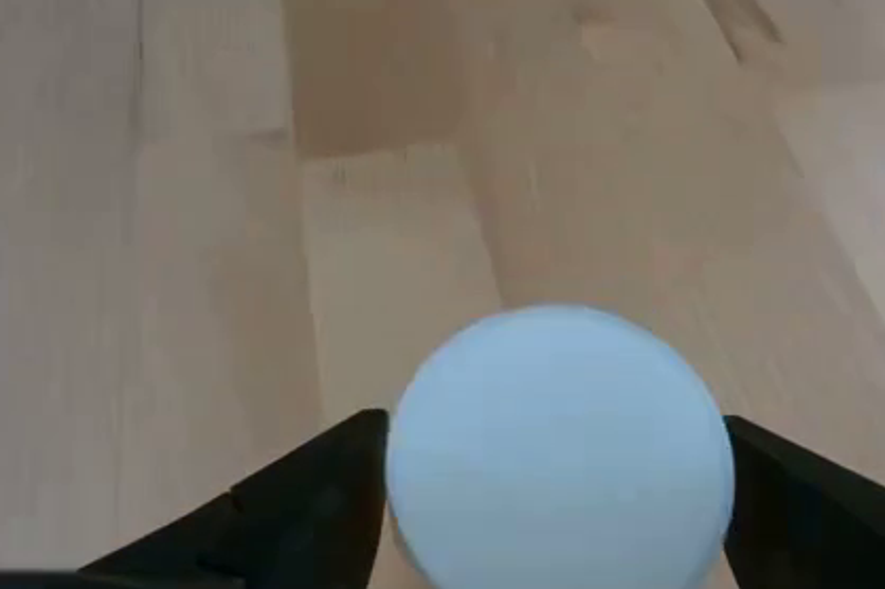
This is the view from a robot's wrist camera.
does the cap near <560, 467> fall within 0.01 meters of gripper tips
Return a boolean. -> False
